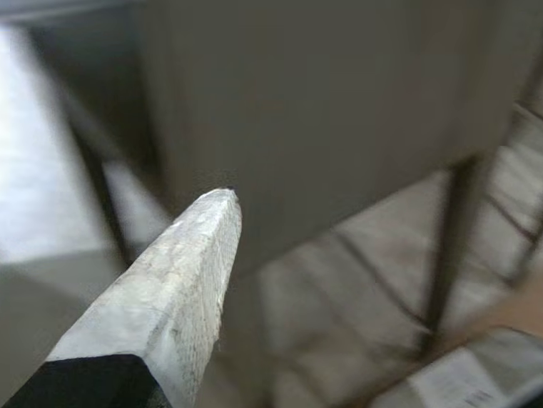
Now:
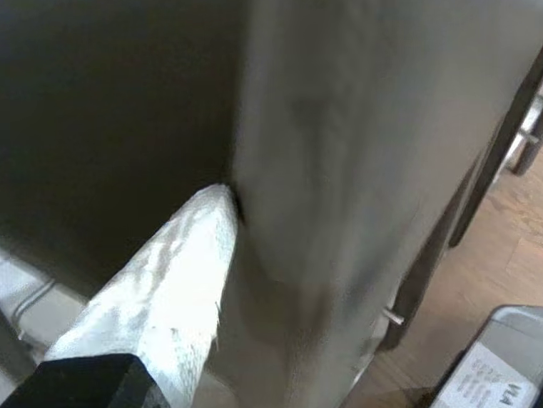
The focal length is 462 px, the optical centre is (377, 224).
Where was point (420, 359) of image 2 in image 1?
hidden
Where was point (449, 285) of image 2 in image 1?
[492, 322]
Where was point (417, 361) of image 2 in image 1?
hidden
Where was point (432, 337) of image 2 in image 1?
hidden
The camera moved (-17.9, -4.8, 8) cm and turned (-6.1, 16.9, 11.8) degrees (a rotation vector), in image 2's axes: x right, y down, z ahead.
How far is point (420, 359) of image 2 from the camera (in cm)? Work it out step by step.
Same point in image 1: hidden, so can't triangulate
Depth ≈ 83.9 cm
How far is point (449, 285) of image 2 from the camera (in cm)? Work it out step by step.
Same point in image 1: (492, 322)
Lens distortion: small
Corrected for the turn = (492, 322) rotated by (6.1, -16.9, -11.8) degrees = (365, 259)
Parallax in x = 365 − 449 = -84 px
Pixels from centre = 365 − 377 = -12 px
Depth = (focal length × move right − pixels from centre × move ahead) ÷ parallax = (462 × (-17.9) − (-12) × 8) ÷ (-84) = (-8269.8 − (-96)) ÷ (-84) = -8173.8 ÷ (-84) = 97.3 cm
